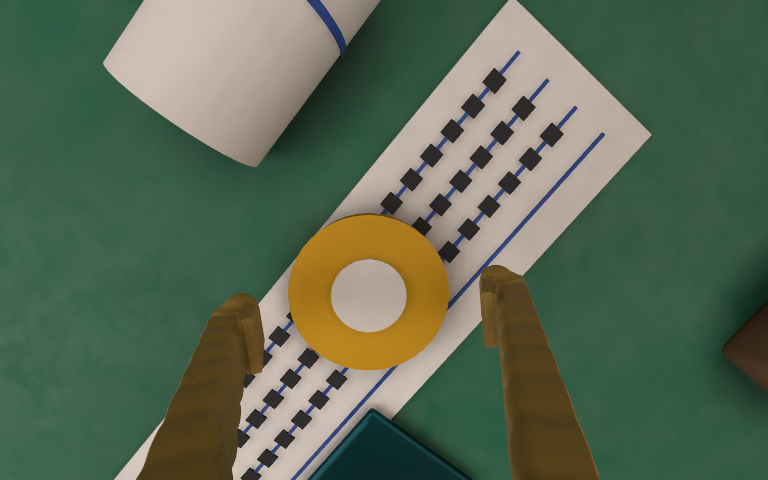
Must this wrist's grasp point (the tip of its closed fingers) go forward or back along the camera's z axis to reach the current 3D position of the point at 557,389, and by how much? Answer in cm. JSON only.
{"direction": "back", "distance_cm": 12.8}

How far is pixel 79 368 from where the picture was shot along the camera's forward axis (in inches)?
11.29

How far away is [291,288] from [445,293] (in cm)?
11.5

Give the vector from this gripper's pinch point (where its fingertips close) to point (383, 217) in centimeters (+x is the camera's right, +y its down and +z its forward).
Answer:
(0.8, -6.1, 2.0)

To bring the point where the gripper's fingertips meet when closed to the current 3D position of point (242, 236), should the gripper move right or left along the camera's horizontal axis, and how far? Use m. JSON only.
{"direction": "left", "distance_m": 0.104}

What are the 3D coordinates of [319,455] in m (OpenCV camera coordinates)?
(-0.056, 0.188, 0.301)

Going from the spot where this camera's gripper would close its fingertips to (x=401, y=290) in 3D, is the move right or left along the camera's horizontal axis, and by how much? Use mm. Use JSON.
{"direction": "right", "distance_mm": 21}

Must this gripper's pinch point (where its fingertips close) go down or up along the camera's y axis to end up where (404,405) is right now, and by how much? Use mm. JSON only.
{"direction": "down", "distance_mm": 98}

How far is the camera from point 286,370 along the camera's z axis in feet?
0.946

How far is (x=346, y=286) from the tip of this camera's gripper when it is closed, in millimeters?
33

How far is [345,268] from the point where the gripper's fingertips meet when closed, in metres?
0.039

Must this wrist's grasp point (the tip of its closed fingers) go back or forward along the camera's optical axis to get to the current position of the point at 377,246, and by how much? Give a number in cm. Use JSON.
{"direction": "forward", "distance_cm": 2.3}

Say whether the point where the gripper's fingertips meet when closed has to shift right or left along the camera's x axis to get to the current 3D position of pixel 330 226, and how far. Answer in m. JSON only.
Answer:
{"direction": "left", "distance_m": 0.030}

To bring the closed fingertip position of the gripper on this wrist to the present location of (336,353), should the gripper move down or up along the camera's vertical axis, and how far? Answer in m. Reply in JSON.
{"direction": "down", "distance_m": 0.042}

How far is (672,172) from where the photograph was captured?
0.274 metres

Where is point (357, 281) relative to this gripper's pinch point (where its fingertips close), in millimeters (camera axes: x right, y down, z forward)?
(-11, -14, 25)

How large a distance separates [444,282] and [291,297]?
114 millimetres

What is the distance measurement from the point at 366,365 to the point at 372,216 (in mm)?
115

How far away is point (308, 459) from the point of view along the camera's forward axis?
301 mm

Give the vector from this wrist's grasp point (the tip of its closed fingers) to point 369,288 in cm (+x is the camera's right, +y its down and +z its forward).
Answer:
(-0.2, -0.9, 2.6)
